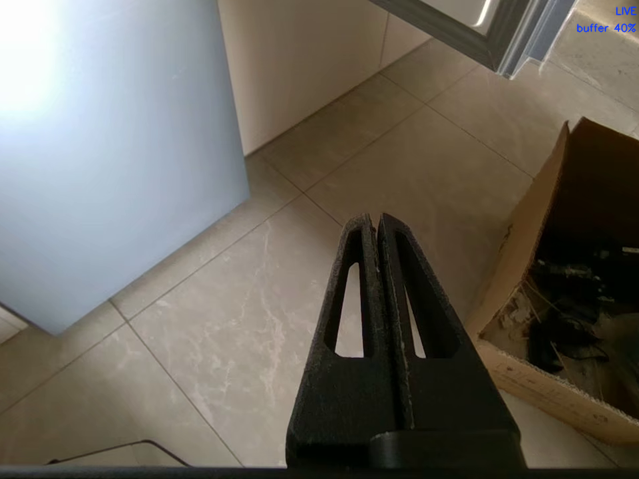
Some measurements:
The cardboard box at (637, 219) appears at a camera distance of 107.8cm.
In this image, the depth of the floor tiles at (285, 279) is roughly 118.9cm.
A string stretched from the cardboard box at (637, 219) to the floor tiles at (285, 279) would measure 93.8cm.
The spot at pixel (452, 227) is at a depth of 129.3cm.
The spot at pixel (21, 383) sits 104.4cm from the camera.
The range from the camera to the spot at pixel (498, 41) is 41.4cm.
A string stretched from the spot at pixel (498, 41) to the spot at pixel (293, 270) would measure 87.3cm.
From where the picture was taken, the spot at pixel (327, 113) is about 149.0cm away.
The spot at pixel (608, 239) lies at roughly 116.1cm from the camera.
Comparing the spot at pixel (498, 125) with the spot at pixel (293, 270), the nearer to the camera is the spot at pixel (293, 270).
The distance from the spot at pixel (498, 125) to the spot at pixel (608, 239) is 55.8cm.
